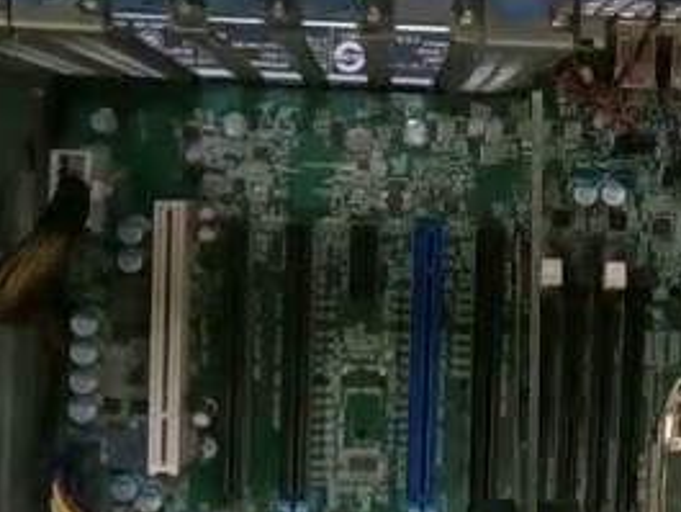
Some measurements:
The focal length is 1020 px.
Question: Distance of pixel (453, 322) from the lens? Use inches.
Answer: I'd estimate 13.2 in.

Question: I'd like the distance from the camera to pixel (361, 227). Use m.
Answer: Looks like 0.327 m.

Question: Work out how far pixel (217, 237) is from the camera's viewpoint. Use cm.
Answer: Estimated at 32.9 cm.

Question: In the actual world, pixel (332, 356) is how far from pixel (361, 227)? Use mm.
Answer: approx 44 mm

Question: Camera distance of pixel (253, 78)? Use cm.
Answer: It's roughly 32.1 cm from the lens.

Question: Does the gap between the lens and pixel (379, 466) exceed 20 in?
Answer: no

